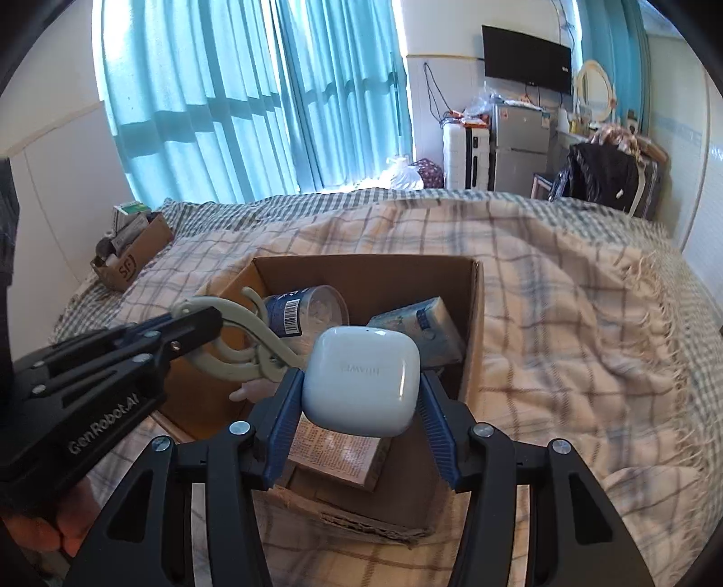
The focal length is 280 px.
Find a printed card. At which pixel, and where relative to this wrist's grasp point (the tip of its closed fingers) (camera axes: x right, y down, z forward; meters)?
(339,456), offset (-0.017, 0.072, 0.047)

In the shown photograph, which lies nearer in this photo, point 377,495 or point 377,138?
point 377,495

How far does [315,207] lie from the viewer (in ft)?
1.706

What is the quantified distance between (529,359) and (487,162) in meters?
1.687

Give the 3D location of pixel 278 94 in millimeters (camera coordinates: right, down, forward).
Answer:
(-617, -1552, 1583)

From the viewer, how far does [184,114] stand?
0.801 meters

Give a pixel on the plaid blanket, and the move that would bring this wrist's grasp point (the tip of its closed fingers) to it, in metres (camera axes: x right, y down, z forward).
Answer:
(565, 316), offset (0.223, -0.022, 0.118)

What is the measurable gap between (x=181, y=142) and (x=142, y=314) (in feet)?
3.093

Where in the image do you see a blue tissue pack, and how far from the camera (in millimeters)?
[420, 325], 201 millimeters

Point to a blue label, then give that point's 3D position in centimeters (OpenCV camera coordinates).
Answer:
[291,314], at (-5.8, 1.0, 22.6)

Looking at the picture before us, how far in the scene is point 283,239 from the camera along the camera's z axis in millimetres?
417

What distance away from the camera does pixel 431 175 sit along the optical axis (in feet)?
5.698

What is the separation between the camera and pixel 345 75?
160.4cm

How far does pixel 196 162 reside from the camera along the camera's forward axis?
0.953 metres

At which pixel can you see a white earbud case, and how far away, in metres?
(361, 381), 0.103 metres

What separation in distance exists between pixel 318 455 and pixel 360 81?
2305mm

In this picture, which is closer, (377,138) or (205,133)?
(205,133)

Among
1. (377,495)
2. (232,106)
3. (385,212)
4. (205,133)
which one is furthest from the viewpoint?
(232,106)

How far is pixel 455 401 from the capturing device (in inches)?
3.62

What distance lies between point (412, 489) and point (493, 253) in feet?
0.954

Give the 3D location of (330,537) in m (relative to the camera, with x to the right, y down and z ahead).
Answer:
(-0.024, 0.182, 0.158)

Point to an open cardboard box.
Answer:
(472, 316)

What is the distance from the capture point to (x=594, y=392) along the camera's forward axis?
0.638 feet
